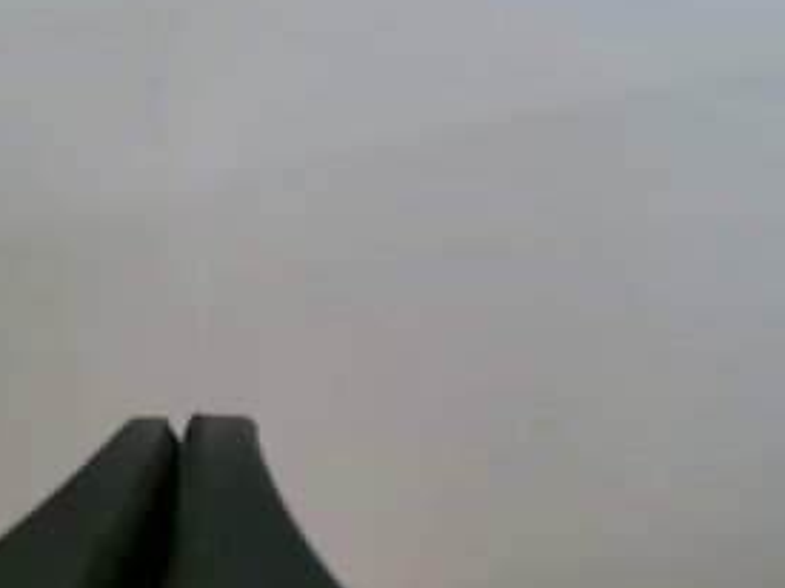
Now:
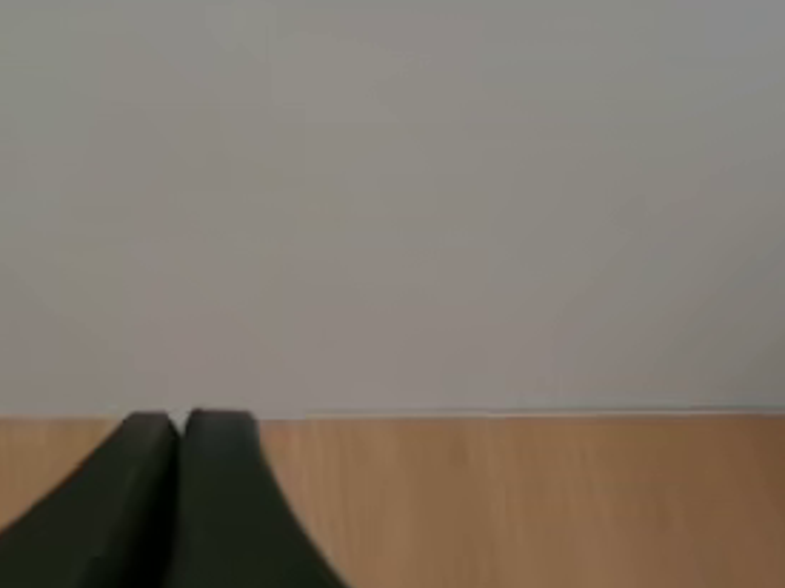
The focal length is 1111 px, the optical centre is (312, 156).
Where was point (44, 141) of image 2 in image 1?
out of view
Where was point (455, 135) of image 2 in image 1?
[298, 485]
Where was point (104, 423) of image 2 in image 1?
out of view
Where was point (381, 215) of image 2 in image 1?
hidden
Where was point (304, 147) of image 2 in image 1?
hidden
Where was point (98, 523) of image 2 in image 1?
on the gripper
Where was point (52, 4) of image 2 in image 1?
out of view
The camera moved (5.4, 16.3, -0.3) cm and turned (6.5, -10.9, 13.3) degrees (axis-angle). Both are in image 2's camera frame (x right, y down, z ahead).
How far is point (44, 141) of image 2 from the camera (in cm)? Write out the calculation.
Match in image 1: out of view, so can't triangulate
Depth by eye: about 38.0 cm
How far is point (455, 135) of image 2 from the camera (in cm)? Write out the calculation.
Match in image 1: (298, 485)
Lens distortion: small
Without the rotation = (298, 485) rotated by (-6.5, 10.9, -13.3) degrees = (611, 605)
Shift in y = 605 - 135 = 470 px
Pixels from centre = 605 - 156 = 449 px
Depth = (focal length * move down - pixels from centre * move ahead) / shift = (1111 * 16.3 - 449 * (-0.3)) / 470 = (18109.3 - (-134.7)) / 470 = 18244 / 470 = 38.8 cm
